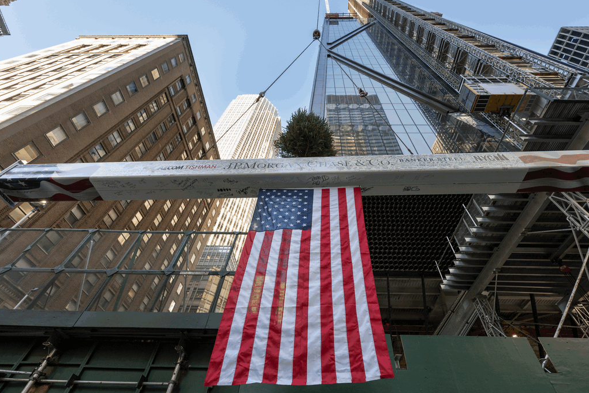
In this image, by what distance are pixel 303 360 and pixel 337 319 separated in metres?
0.73

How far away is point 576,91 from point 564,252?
21.5 feet

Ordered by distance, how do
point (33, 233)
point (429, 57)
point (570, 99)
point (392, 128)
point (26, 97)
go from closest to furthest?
point (570, 99) < point (33, 233) < point (392, 128) < point (26, 97) < point (429, 57)

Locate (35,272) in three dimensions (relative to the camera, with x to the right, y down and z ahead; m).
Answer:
(-7.26, 2.17, 8.51)

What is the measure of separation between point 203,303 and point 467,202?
39.4 ft

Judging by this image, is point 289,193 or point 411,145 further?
point 411,145

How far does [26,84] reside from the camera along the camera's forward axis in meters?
28.5

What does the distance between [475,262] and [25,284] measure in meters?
16.1

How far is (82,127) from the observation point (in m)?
26.7

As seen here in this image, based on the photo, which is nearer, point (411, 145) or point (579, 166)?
point (579, 166)

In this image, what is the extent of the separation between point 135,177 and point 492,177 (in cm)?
743

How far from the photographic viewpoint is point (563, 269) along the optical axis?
11.3m

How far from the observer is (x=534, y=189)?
5.89 metres

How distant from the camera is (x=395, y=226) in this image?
14.6 meters

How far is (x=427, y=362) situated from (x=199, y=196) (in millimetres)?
5817

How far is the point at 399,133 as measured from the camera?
19.7 meters

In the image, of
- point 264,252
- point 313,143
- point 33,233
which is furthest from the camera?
point 313,143

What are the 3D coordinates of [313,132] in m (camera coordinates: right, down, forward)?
(1.11, -3.49, 15.82)

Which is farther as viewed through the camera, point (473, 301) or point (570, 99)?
point (473, 301)

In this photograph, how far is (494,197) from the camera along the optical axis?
9.71 meters

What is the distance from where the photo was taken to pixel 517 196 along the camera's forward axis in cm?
952

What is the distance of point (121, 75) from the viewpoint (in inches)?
1225

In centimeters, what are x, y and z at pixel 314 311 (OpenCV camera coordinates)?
(32, 171, 417)
